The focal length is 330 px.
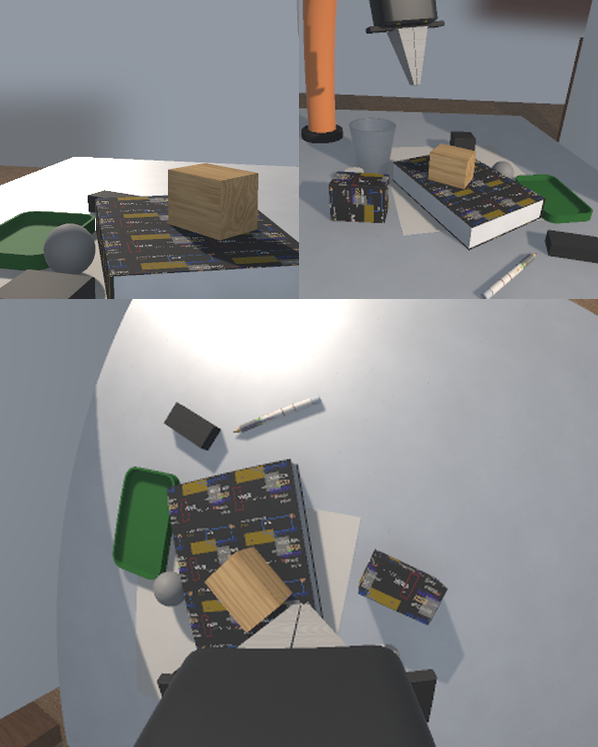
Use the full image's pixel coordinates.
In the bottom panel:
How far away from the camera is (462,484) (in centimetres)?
33.0

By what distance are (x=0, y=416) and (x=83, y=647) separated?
42.5 cm

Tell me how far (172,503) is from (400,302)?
0.366 meters

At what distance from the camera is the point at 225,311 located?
1.252 ft

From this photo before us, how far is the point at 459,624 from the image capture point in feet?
1.093

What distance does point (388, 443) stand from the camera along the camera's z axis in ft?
1.134

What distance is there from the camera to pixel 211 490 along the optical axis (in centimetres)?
34.9

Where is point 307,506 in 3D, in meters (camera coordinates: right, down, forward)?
(0.010, -0.018, 0.365)

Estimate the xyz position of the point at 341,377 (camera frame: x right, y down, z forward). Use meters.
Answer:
(0.047, -0.167, 0.354)

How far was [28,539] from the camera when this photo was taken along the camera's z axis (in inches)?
20.84

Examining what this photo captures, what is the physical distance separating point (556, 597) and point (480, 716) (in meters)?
0.177

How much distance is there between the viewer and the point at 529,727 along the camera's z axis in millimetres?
311

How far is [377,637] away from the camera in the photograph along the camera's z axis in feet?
1.157

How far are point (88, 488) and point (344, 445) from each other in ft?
1.226
